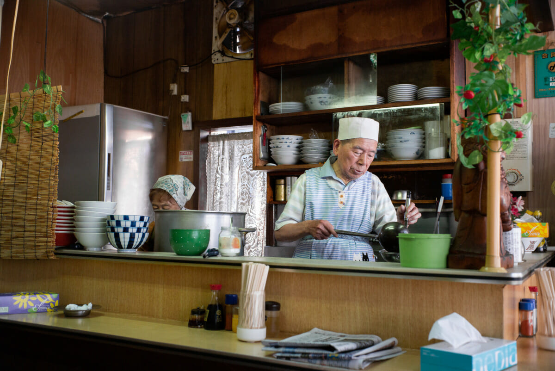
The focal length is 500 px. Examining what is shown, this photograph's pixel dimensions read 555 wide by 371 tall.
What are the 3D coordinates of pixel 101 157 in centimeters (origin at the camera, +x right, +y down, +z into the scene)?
(-146, -23, 416)

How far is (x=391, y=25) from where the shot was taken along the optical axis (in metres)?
3.39

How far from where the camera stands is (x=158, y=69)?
16.4 feet

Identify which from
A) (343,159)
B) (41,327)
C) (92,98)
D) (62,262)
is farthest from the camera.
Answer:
(92,98)

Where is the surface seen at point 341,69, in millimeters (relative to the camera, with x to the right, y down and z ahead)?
(466, -843, 3648)

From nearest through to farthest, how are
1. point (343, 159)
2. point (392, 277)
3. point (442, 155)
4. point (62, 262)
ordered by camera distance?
point (392, 277)
point (62, 262)
point (343, 159)
point (442, 155)

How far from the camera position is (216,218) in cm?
244

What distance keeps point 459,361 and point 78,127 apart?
3.87 m

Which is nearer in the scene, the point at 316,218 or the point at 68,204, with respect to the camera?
the point at 68,204

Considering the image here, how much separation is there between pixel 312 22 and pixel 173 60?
1.78 m

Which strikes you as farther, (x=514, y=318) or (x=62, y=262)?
(x=62, y=262)

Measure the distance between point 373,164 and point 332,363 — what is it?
7.52 ft

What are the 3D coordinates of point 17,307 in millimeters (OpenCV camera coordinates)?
(-1089, 513, 2104)

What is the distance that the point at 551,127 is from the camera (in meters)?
3.42

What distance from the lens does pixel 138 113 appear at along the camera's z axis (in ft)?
14.8

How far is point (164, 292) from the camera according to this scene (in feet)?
6.57

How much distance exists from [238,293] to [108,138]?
2.80 meters

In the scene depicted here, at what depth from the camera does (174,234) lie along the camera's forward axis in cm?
193

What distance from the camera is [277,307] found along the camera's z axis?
1.69 meters

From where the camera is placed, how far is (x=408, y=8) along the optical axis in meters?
3.34

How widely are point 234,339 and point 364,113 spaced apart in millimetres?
2284

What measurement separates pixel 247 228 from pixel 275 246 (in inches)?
72.2

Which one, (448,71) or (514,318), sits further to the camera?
(448,71)
